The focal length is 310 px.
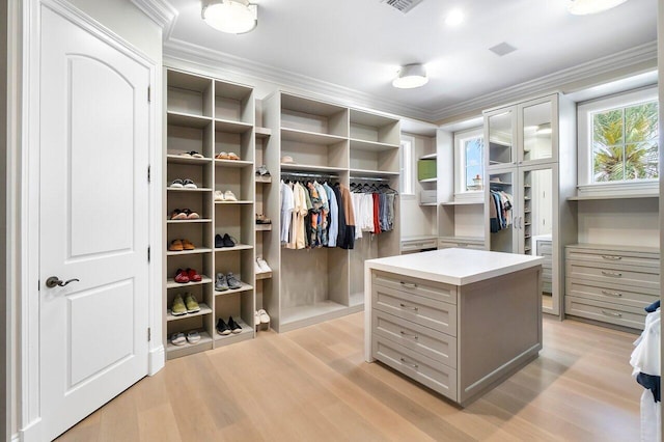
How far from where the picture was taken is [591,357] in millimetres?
2568

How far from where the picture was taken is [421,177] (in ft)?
16.3

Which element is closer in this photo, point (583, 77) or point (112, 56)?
point (112, 56)

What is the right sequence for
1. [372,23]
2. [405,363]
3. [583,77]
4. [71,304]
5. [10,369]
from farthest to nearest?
[583,77] > [372,23] > [405,363] > [71,304] > [10,369]

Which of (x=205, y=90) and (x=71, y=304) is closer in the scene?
(x=71, y=304)

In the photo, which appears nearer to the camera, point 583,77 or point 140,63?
point 140,63

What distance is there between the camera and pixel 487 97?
4461mm

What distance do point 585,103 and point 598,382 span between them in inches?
124

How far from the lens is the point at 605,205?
357cm

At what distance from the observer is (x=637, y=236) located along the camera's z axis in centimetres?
338

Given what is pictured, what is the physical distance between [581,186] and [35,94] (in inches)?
196

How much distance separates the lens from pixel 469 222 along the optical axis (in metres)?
4.80

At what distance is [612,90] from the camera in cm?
341

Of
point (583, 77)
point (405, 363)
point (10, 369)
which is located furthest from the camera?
point (583, 77)

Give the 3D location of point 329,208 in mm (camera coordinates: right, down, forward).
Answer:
(-29, -147, 3539)

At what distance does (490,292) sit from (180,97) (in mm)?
3191

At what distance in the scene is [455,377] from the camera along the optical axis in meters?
1.89

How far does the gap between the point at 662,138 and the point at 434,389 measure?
1765mm

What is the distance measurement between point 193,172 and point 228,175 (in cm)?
35

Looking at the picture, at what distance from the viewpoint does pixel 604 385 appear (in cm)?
214

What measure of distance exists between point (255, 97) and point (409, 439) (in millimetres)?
3382

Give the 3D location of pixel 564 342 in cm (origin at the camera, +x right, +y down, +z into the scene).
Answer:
(213, 112, 286)

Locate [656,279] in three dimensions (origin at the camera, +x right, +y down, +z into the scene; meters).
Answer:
(3.00, 0.54, 2.89)
